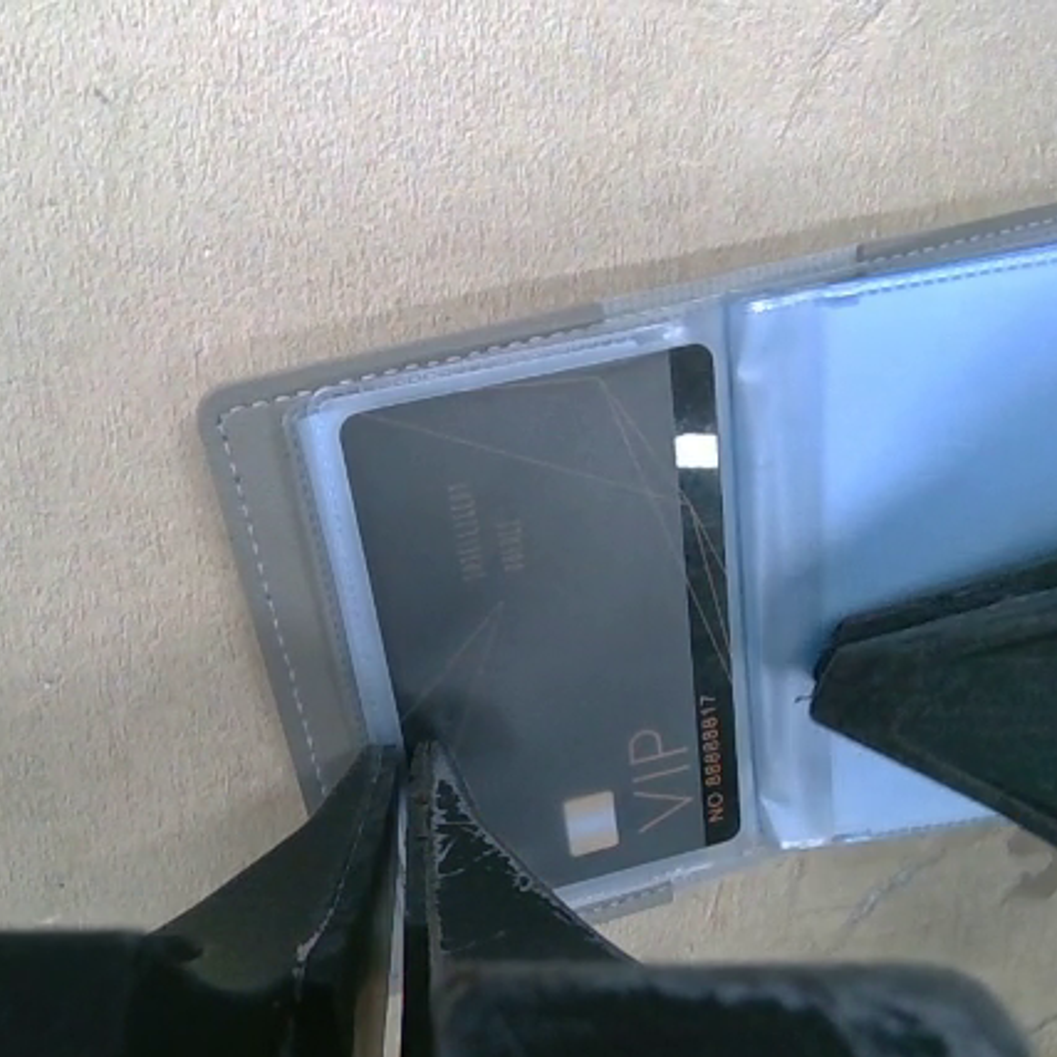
What's the z-distance of the black credit card from the camera?
~14.5cm
I'm about to grab the black credit card. How wide is it?
~5.5cm
